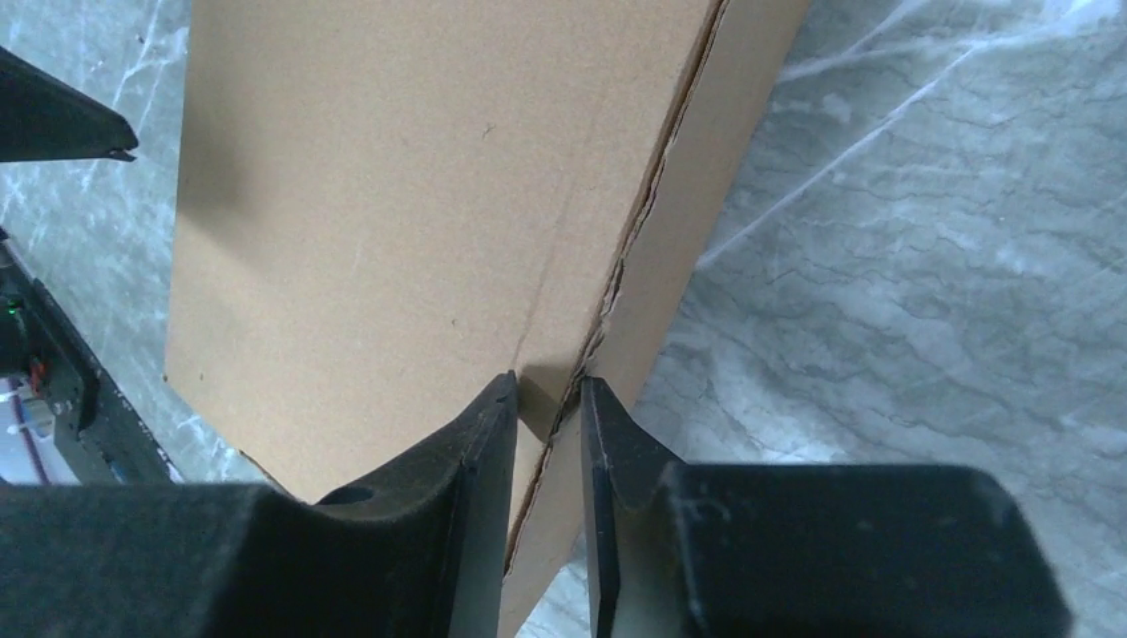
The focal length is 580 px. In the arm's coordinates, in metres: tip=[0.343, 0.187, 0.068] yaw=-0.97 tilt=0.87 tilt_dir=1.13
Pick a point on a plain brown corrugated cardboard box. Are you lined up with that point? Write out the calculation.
Plain brown corrugated cardboard box: pixel (459, 160)
Spot straight below the gripper: (551, 388)
Gap right in the image ≈ -0.022 m
Gap up in the image ≈ 0.058 m
Image right, in the arm's axes = (cos(yaw), sin(yaw)) = (cos(-0.97), sin(-0.97)) = (0.565, -0.825)
Image up, in the arm's axes = (-sin(yaw), cos(yaw)) = (0.825, 0.565)
Move = gap right * image right + gap up * image up = -0.022 * (0.565, -0.825) + 0.058 * (0.825, 0.565) = (0.035, 0.051) m
Target = tip + move = (0.343, 0.187) + (0.035, 0.051) = (0.378, 0.238) m
Distance to move = sqrt(0.035^2 + 0.051^2) = 0.062 m
Lined up (within 0.02 m)? 0.062 >= 0.02, so no
